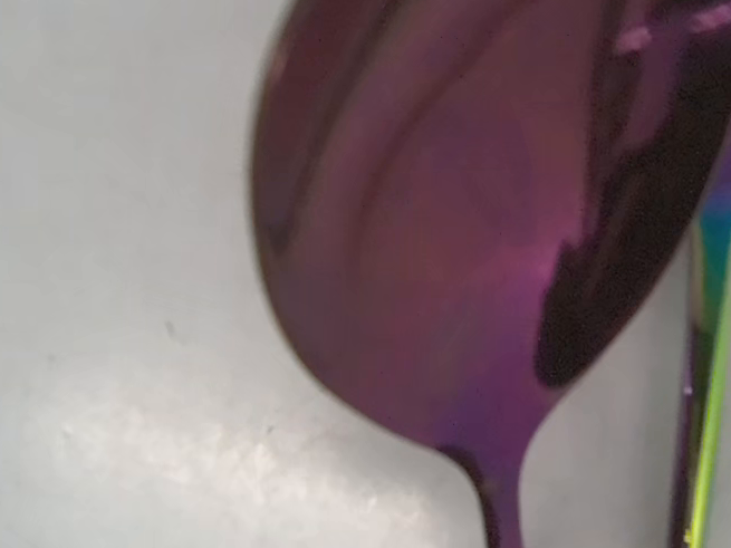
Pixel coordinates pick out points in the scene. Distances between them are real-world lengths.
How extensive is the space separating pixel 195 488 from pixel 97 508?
0.014m

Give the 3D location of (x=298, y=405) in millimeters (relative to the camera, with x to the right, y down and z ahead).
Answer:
(-7, 15, 95)

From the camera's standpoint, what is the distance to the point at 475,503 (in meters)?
0.094

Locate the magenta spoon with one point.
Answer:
(500, 124)

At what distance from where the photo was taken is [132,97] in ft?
0.283

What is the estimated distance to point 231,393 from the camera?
0.096 m

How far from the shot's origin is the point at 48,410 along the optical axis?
0.334 feet

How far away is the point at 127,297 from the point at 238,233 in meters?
0.016

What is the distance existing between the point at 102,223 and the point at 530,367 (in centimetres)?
5.0

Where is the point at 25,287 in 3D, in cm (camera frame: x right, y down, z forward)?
(-3.8, 0.1, 9.6)

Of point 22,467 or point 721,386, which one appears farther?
point 22,467

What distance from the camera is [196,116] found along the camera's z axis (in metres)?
0.085

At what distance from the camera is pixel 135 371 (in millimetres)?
97

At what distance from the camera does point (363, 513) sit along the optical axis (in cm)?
9.8

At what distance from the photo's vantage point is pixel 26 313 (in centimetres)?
9.8

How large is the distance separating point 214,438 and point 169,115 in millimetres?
37
